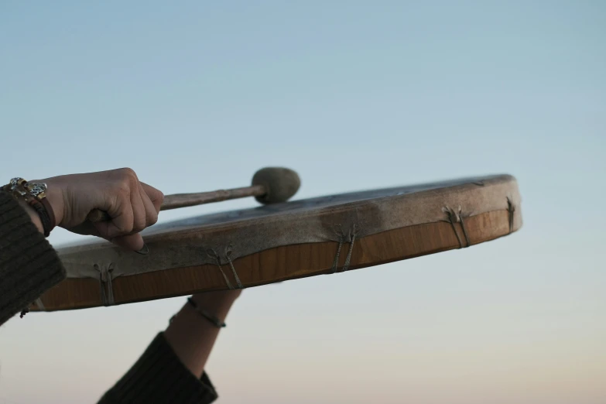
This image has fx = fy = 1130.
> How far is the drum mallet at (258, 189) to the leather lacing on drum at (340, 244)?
30.7cm
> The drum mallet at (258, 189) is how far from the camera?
115.6cm
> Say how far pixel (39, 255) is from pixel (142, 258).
13.3cm
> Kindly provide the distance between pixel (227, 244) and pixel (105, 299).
11.2cm
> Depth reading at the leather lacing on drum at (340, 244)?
86.1cm
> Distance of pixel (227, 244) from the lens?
86.3cm
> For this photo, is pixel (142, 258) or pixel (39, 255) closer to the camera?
pixel (39, 255)
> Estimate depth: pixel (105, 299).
89.3cm
